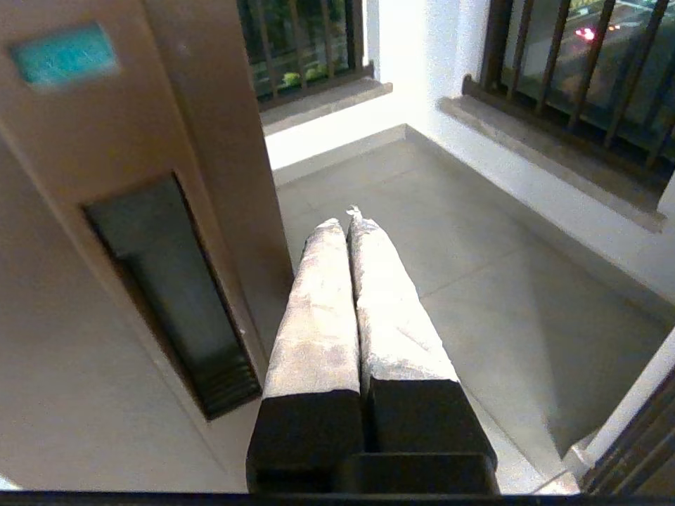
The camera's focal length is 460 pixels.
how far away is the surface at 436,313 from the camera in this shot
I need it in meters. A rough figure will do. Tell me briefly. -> It's roughly 1.5 m from the lens.
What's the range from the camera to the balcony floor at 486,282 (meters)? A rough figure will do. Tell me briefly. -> Its depth is about 1.5 m.
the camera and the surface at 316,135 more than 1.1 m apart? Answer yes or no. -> Yes
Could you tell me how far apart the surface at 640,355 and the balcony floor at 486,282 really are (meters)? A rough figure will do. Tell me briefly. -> That's roughly 0.5 m.
